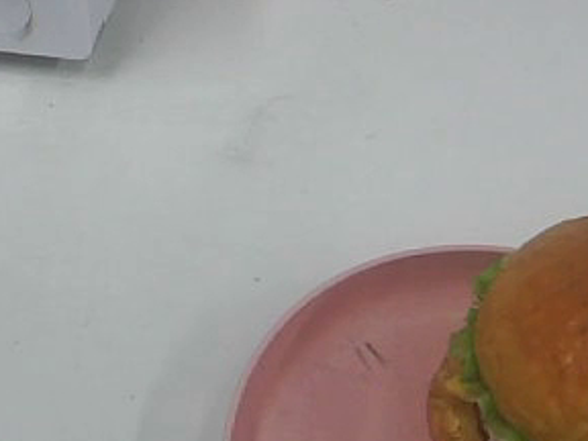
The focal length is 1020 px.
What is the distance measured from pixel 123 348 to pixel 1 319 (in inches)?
2.15

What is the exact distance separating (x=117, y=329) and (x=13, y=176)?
0.106m

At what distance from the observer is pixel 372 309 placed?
0.428 meters

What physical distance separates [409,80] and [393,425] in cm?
21.7

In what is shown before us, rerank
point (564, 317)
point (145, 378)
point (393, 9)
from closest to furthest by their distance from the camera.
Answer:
1. point (564, 317)
2. point (145, 378)
3. point (393, 9)

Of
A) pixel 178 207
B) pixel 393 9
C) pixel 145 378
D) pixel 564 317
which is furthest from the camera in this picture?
pixel 393 9

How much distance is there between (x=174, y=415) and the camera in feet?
1.300

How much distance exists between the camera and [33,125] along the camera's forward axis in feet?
1.650

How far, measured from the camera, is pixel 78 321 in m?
0.423

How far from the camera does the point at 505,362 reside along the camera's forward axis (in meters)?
0.322

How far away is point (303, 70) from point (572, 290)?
0.265m

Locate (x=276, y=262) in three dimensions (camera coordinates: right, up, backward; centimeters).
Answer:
(-0.8, -1.9, -45.5)

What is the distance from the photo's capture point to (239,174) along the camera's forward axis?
491mm

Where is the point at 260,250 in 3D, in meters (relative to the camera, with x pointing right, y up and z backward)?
(-0.015, -0.013, -0.459)

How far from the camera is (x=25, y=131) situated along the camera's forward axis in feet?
1.641

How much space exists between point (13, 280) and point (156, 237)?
6.7cm

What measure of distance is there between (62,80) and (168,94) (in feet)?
0.186

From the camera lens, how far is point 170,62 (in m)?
0.544

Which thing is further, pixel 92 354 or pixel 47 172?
pixel 47 172

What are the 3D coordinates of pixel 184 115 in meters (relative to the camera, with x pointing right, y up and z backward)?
(-0.055, 0.053, -0.517)

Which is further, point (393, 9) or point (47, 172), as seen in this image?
point (393, 9)

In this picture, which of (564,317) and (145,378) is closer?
(564,317)

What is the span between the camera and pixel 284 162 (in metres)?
0.499
